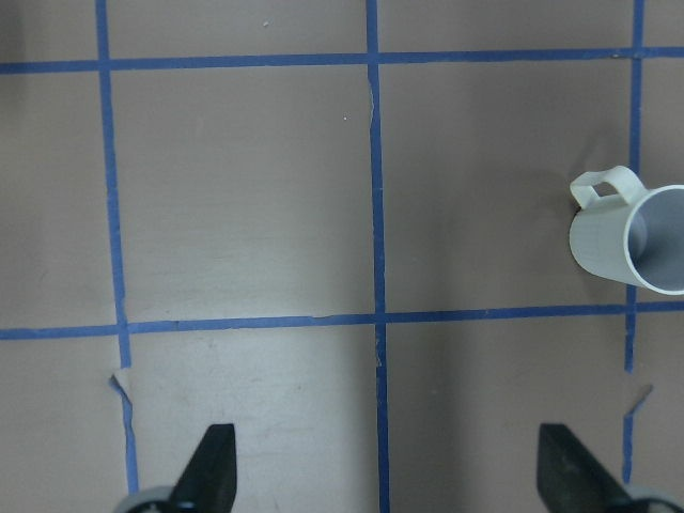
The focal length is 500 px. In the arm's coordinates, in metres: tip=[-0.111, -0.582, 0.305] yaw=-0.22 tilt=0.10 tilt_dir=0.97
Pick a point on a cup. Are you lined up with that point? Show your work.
Cup: pixel (618, 234)
Going straight down, the gripper lands at: (349, 312)
Gap right in the image ~ 0.206 m
Gap up in the image ~ 0.067 m
Image right, in the arm's axes = (cos(yaw), sin(yaw)) = (cos(-0.22), sin(-0.22)) = (0.976, -0.218)
Image up, in the arm's axes = (-sin(yaw), cos(yaw)) = (0.218, 0.976)
Move = gap right * image right + gap up * image up = 0.206 * (0.976, -0.218) + 0.067 * (0.218, 0.976) = (0.216, 0.020) m
Target = tip + move = (-0.111, -0.582) + (0.216, 0.020) = (0.105, -0.562) m
Distance to move = sqrt(0.216**2 + 0.020**2) = 0.217 m
Lined up (within 0.02 m)? 0.217 >= 0.02, so no
